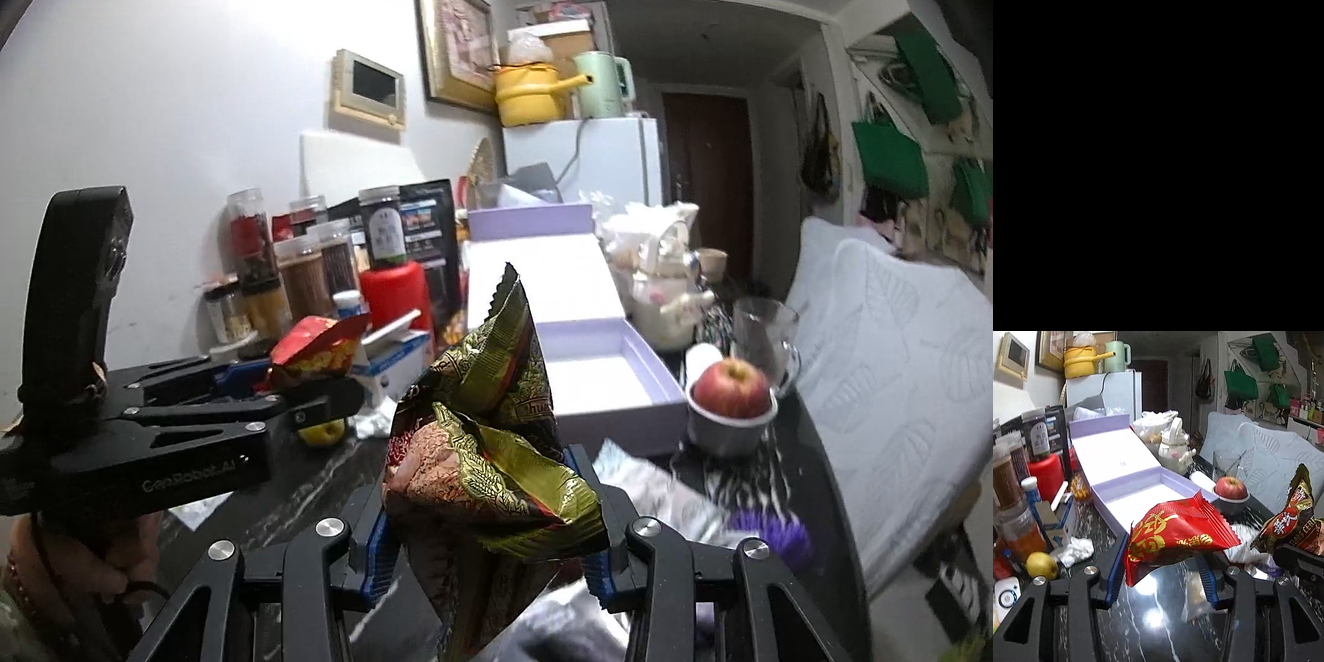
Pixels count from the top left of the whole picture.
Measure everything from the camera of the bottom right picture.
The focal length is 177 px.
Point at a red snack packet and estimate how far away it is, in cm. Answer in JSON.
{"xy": [1178, 535], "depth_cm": 8.5}
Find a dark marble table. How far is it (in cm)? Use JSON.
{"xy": [1160, 627], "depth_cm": 19.1}
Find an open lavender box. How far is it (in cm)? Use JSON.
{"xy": [1149, 495], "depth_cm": 49.1}
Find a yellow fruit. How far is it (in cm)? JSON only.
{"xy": [1041, 565], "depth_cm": 21.8}
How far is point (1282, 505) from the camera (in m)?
0.48
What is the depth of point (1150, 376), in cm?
330.9
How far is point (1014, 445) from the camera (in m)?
0.23
